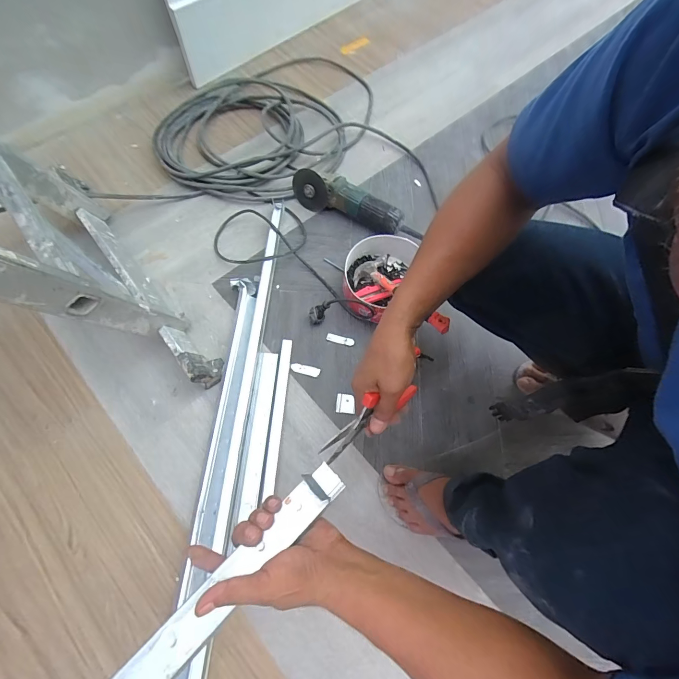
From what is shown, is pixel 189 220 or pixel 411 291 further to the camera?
pixel 189 220

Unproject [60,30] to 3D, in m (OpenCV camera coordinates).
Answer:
(-0.627, -0.693, 0.778)

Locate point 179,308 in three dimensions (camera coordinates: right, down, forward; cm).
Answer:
(-33.1, -6.4, 71.7)

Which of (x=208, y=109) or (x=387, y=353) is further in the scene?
(x=208, y=109)

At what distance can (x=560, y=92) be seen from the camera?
0.298m

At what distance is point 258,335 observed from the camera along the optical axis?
701 mm

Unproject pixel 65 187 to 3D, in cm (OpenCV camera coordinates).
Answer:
(-53.4, -29.6, 67.4)

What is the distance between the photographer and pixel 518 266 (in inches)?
19.38

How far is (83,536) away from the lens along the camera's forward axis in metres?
0.572

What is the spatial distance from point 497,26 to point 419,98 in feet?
1.510

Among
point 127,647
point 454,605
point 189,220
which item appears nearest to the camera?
point 454,605

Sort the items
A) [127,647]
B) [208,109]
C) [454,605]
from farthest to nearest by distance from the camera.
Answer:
[208,109]
[127,647]
[454,605]

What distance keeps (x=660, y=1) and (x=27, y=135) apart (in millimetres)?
1150

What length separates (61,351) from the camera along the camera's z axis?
674 mm

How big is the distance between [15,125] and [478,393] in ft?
4.006

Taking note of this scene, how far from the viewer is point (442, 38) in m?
1.117

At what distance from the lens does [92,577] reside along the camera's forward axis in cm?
55.3

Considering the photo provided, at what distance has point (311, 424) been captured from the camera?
2.163 feet

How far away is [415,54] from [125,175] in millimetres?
939

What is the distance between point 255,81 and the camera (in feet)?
3.194

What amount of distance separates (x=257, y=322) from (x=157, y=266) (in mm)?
270

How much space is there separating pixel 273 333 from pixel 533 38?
144.0 cm

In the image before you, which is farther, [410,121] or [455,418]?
[410,121]
